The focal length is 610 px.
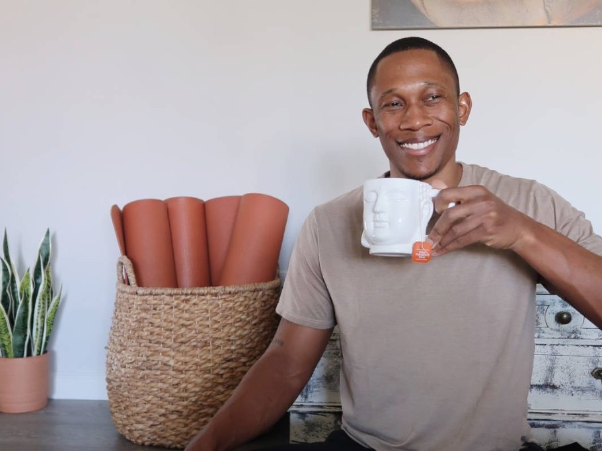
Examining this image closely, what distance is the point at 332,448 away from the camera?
117cm

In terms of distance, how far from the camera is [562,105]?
2.07 meters

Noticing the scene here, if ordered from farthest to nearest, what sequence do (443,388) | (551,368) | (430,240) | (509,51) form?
(509,51), (551,368), (443,388), (430,240)

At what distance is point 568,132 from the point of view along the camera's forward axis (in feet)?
6.80

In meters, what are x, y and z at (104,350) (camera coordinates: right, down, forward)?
(-0.76, 0.49, 2.37)

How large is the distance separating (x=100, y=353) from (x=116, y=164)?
74 cm

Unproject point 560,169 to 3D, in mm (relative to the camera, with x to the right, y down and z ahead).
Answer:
(896, -194, 2080)

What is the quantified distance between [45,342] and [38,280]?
0.74 feet

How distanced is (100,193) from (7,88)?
1.82 ft

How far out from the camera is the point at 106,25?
2313 mm

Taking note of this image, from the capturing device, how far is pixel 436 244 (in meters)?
0.94

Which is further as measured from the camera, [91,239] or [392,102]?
[91,239]

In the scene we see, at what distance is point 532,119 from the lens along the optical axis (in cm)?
209

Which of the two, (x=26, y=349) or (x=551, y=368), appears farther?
(x=26, y=349)

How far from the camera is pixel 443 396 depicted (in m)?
1.13

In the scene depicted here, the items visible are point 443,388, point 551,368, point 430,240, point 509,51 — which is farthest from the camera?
point 509,51

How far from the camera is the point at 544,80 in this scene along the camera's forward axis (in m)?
2.08

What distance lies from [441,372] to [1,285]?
1751 millimetres

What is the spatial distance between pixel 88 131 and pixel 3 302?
0.70 m

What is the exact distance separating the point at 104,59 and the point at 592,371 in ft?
6.48

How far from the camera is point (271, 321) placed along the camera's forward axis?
1.94 meters

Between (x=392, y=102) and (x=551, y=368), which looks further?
(x=551, y=368)

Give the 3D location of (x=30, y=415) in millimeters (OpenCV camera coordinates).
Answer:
(-962, 673, 2170)
